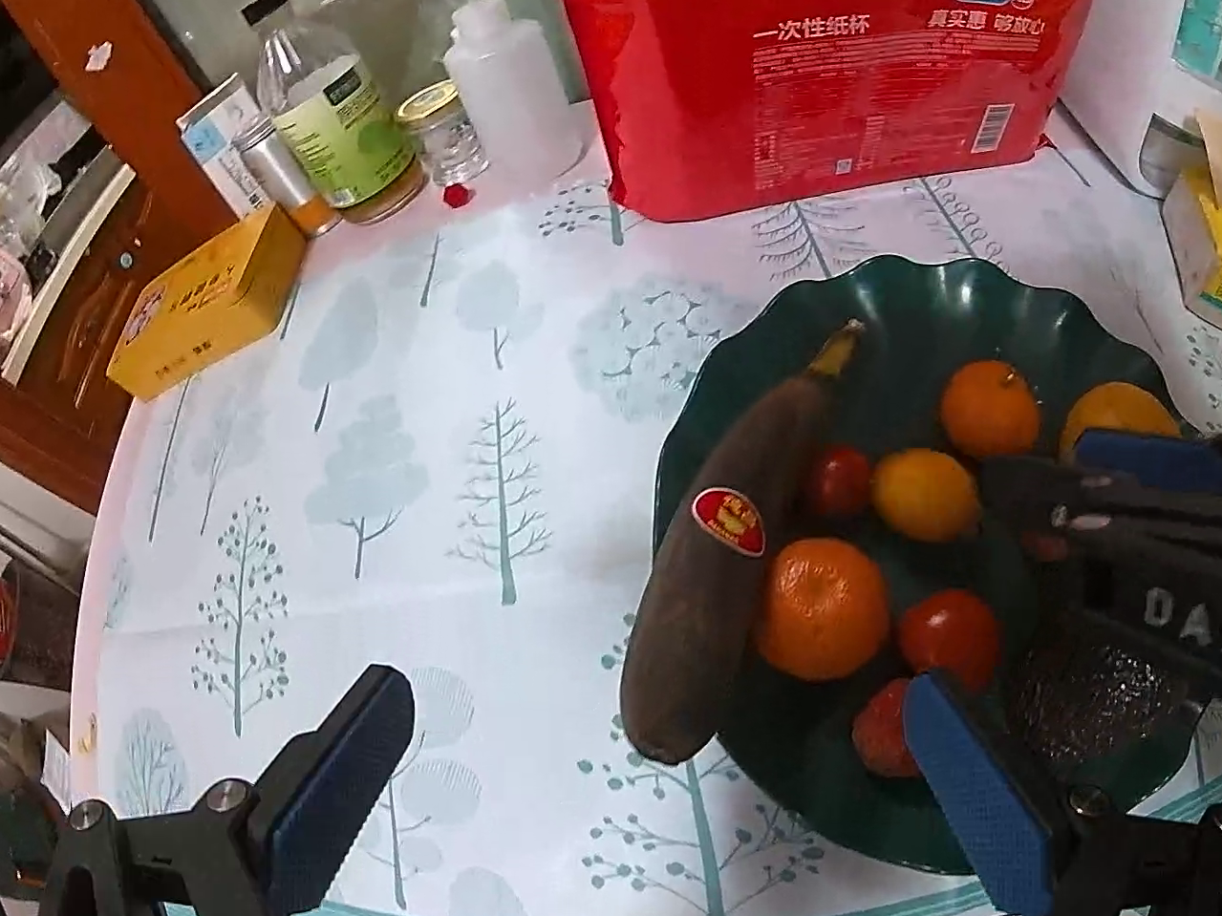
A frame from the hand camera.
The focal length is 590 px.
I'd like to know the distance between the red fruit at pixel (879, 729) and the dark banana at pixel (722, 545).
7.5 cm
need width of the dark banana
3.3 cm
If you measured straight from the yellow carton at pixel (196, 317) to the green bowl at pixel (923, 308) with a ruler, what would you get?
43.9 cm
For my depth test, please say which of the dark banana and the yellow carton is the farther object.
The yellow carton
